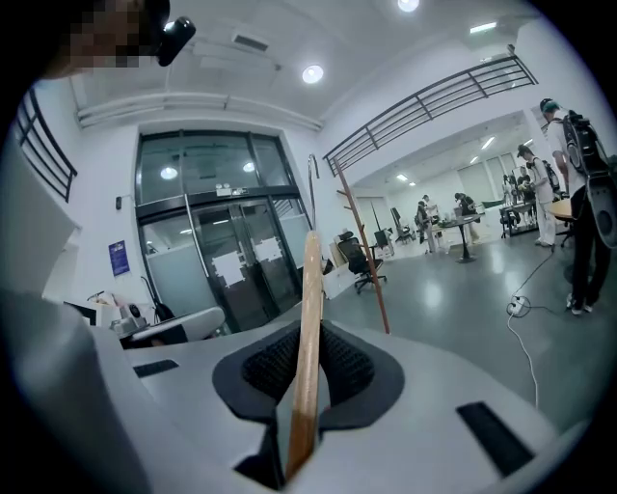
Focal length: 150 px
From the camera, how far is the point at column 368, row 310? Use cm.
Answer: I'd estimate 210.4 centimetres.
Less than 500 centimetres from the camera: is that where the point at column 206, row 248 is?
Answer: Yes
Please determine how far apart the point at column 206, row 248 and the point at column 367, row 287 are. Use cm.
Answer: roughly 328.9 centimetres
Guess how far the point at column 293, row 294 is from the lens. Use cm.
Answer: It's 327.3 centimetres away.
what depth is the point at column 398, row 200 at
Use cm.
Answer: 652.3 centimetres or so.
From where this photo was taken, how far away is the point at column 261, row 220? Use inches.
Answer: 121.7 inches.
